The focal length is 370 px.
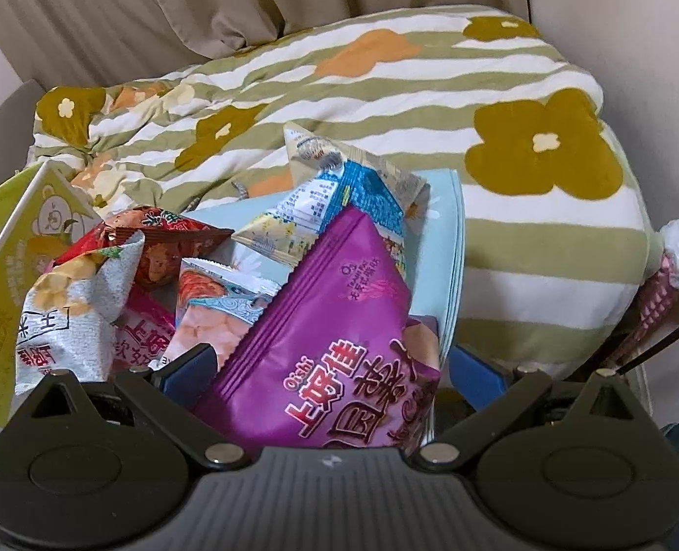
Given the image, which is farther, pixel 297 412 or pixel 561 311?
pixel 561 311

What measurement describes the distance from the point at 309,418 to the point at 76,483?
8.6 cm

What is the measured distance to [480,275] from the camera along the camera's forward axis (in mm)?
454

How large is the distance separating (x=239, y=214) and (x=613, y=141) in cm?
58.8

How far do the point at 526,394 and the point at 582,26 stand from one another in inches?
41.36

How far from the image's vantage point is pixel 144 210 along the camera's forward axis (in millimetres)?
264

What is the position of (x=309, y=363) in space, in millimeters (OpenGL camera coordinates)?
(-10, -31, -125)

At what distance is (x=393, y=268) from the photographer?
0.15 meters

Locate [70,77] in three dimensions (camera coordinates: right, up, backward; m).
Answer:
(-1.233, 0.901, -1.150)

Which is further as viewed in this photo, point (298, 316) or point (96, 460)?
point (298, 316)

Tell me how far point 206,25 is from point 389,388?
4.537ft

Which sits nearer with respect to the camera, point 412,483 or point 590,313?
point 412,483

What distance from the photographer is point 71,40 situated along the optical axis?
1.00 metres

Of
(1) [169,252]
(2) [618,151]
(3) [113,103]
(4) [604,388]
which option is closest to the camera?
(4) [604,388]

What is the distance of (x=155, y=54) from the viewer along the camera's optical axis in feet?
3.85

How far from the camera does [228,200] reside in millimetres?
641

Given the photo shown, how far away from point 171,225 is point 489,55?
0.77m

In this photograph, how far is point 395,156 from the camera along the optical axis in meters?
0.58

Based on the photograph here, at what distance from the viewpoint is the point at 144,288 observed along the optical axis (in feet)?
0.79

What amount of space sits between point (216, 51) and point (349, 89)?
0.65 m

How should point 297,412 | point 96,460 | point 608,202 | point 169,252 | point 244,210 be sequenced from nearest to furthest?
point 96,460, point 297,412, point 169,252, point 244,210, point 608,202

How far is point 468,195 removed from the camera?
0.50 m

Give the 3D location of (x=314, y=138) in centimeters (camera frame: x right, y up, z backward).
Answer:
(-1.7, 9.5, -24.1)
